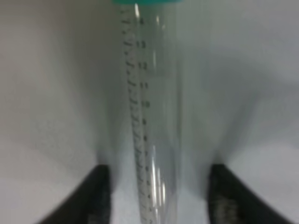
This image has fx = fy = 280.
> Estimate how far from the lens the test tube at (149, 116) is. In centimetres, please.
11.1
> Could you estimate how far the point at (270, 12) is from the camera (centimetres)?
9.8
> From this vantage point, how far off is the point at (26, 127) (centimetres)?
11.6
